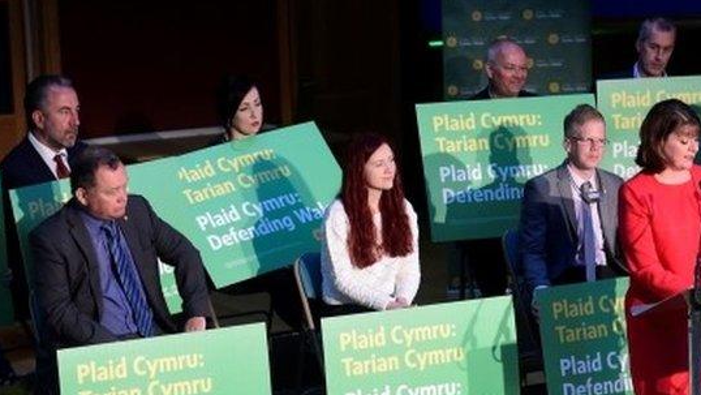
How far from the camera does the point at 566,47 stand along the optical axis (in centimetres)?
1176

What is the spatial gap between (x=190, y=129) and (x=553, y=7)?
2.93 metres

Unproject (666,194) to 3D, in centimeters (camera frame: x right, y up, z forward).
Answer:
(110, 1, 691)

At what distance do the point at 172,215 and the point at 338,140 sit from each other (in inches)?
221

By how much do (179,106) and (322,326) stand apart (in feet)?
21.2

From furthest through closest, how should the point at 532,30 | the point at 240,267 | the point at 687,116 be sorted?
the point at 532,30 → the point at 240,267 → the point at 687,116

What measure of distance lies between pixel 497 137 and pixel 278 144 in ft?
3.42

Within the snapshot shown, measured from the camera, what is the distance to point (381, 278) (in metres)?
7.84

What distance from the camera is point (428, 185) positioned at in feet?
28.9

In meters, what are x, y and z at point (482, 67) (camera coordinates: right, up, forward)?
(0.78, 0.77, 11.74)

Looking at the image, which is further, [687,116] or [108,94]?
[108,94]

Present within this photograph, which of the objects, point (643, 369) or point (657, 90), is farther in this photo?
point (657, 90)

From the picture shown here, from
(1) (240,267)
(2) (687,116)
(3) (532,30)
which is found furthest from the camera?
(3) (532,30)

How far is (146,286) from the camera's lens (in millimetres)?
7535

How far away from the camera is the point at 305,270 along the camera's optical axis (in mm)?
8009

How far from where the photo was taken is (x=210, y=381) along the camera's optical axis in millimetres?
7040

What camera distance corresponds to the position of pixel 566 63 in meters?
11.8

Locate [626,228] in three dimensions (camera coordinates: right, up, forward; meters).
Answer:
(0.96, -0.11, 6.92)

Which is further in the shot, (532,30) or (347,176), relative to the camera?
(532,30)

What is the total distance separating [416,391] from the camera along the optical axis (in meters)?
7.34

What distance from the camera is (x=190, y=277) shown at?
7.73m

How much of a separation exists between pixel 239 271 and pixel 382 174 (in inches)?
36.4

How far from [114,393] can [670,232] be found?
2.01 metres
